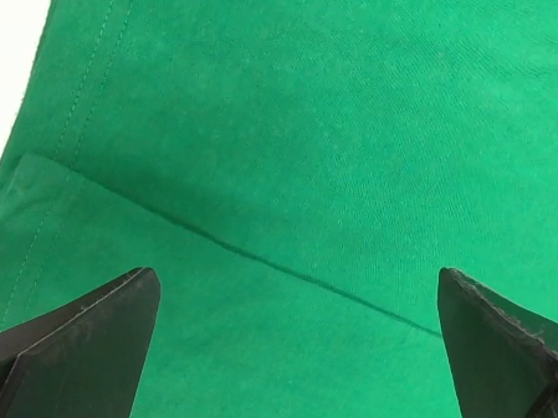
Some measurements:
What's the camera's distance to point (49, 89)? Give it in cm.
roughly 16.4 cm
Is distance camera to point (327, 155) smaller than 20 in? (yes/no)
yes
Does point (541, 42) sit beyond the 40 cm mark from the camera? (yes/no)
no
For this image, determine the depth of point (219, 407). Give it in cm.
roughly 22.3 cm
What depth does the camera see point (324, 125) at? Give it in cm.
roughly 20.3 cm
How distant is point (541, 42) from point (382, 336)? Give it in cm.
roughly 17.0 cm
